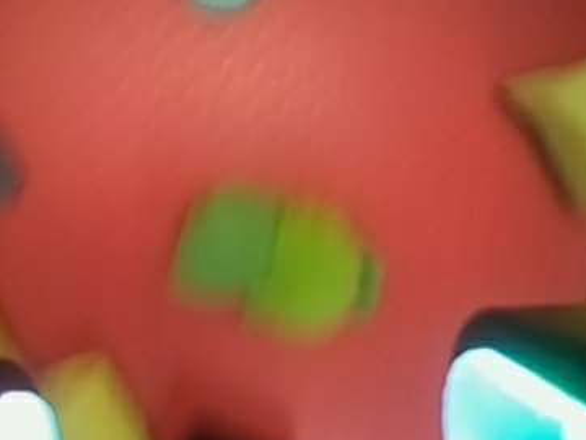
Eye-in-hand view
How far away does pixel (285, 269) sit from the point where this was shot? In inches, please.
Estimated at 7.7 inches.
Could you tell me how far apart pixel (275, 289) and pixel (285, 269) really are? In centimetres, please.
Straight line: 0.8 centimetres.
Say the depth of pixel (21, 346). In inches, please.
It's roughly 7.8 inches from the lens.
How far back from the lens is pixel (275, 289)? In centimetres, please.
I'd say 19.7 centimetres.
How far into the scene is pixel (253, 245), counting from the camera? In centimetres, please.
Its depth is about 19.4 centimetres.
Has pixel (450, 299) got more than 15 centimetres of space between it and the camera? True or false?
True.
